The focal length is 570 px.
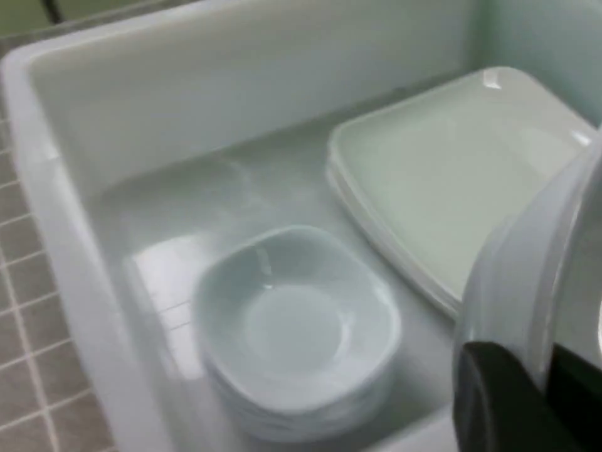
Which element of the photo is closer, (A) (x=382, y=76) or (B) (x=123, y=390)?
(B) (x=123, y=390)

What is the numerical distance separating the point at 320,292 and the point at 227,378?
0.326 feet

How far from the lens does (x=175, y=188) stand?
55.8 centimetres

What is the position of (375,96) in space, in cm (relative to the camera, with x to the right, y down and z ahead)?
(8.4, -14.5, 63.8)

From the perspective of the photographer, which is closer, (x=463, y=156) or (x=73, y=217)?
(x=73, y=217)

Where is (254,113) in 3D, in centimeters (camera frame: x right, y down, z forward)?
(-4.8, -11.4, 58.3)

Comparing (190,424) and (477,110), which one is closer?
(190,424)

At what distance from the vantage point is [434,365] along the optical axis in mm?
436

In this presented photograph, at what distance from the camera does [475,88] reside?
1.862 feet

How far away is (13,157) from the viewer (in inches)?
23.19

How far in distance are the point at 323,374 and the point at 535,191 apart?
262 mm

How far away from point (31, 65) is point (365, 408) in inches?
14.24

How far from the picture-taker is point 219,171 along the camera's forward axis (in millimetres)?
573

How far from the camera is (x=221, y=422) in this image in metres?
0.407

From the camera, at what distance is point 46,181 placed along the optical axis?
0.378 m

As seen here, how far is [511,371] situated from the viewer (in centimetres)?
9.5

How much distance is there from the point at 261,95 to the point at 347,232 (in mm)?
167

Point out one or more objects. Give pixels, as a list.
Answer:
- dish [579,251]
